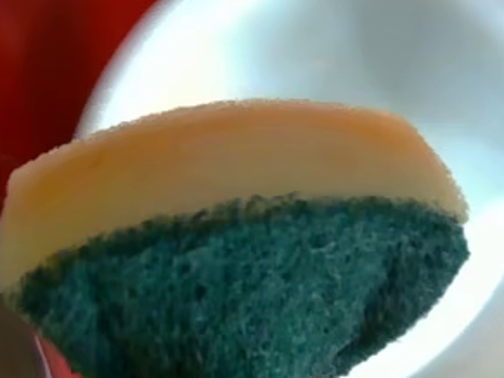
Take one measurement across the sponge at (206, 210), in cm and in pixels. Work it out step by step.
True size ~ 4.5 cm
Opposite edges: (124, 124), (354, 366)
Size in the image = sqrt((354 - 124)**2 + (366 - 124)**2) = 334 px
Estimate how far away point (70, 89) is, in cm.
15.9
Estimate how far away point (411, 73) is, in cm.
18.7
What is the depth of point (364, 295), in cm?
7.2
